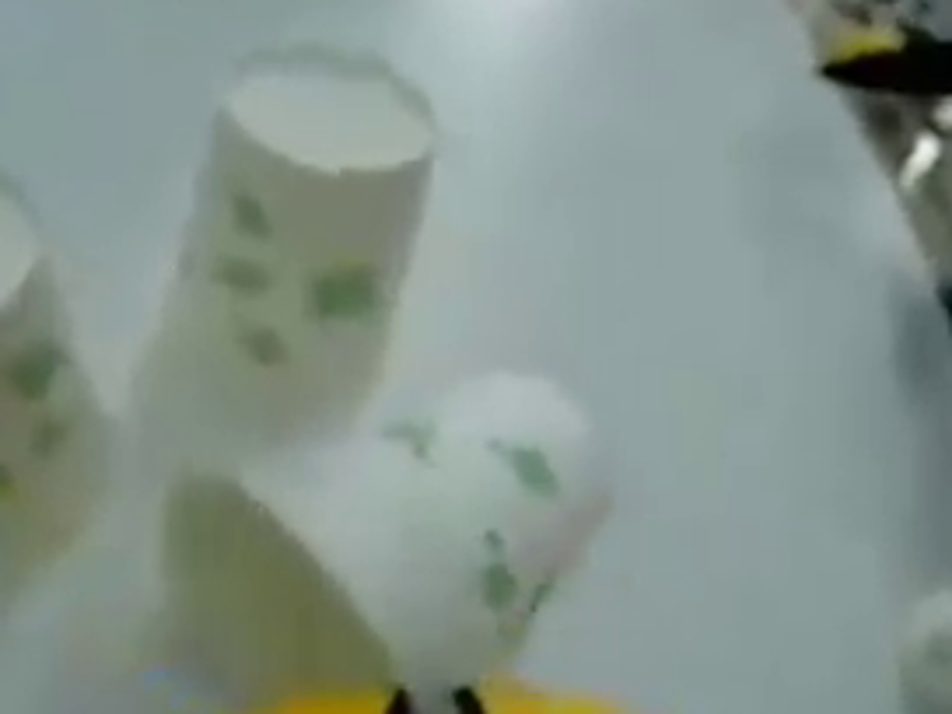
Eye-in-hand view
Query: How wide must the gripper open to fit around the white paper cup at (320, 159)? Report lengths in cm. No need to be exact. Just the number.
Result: 5
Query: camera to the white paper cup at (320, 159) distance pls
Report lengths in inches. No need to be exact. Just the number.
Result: 6
